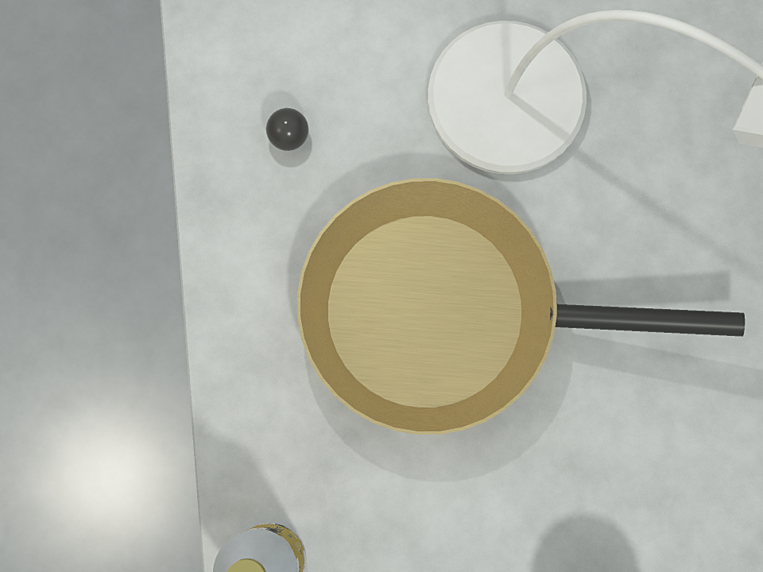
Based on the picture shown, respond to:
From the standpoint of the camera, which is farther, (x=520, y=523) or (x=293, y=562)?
(x=520, y=523)

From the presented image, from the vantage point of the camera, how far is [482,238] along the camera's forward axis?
1.05 metres

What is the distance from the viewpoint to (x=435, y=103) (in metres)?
1.06

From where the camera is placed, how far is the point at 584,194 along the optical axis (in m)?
1.06

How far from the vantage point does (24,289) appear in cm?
192.1

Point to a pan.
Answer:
(444, 307)

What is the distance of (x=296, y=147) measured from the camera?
3.426 ft

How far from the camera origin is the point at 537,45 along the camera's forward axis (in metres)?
0.92

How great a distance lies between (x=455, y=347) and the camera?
1030 millimetres

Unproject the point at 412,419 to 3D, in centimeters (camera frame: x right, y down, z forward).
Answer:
(2.8, 12.3, 99.5)

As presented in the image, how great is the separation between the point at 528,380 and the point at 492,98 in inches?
11.03

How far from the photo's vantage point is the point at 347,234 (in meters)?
1.03

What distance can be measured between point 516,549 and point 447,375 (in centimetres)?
17.3

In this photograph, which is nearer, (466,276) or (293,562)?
(293,562)

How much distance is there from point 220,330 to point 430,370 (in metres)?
0.20

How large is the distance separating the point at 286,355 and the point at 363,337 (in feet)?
0.25

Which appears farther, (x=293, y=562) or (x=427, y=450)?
(x=427, y=450)

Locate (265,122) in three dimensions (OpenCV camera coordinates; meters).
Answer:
(-0.115, -0.162, 1.070)
